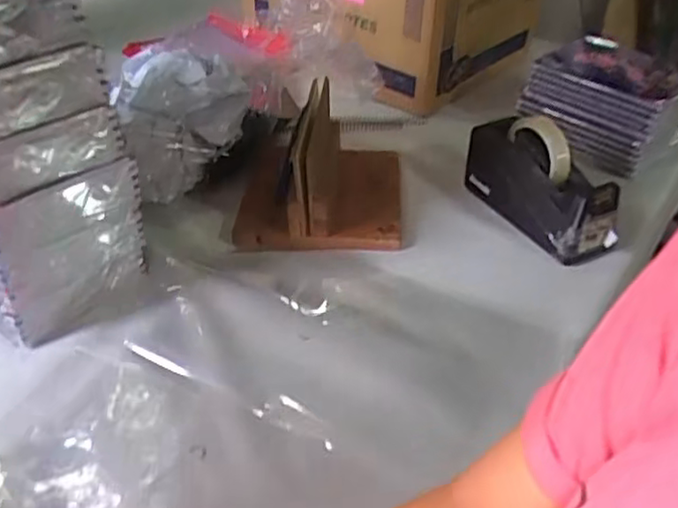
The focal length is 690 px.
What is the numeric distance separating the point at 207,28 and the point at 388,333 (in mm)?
642

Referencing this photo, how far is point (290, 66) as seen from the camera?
95.8 cm

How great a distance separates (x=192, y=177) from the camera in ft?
2.836

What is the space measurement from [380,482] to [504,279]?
29.4cm

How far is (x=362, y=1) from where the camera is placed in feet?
3.383

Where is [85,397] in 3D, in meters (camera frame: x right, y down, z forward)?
(-0.237, 0.134, 0.640)

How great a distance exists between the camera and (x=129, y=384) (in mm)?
641

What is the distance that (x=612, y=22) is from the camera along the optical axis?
94.71 inches

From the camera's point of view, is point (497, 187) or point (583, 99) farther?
point (583, 99)

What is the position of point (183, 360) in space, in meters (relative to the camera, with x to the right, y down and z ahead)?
(-0.152, 0.104, 0.669)

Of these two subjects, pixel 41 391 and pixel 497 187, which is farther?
pixel 497 187

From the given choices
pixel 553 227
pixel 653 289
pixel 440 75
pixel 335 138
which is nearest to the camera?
pixel 653 289

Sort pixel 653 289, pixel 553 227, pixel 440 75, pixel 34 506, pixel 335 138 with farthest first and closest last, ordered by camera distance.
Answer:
pixel 440 75 > pixel 335 138 > pixel 553 227 > pixel 34 506 > pixel 653 289

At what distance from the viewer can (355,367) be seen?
66.0 centimetres

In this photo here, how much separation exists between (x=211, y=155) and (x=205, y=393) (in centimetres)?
35.0

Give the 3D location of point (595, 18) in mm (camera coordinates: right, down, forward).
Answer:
(668, -615, 1785)

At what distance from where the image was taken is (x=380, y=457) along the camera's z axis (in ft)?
1.912

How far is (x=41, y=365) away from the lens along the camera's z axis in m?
0.668

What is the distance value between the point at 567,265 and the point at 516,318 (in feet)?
0.367

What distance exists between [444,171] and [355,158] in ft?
0.411

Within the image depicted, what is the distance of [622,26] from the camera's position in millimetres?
2476

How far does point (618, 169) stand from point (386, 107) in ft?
1.116

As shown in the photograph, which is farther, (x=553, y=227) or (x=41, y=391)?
(x=553, y=227)
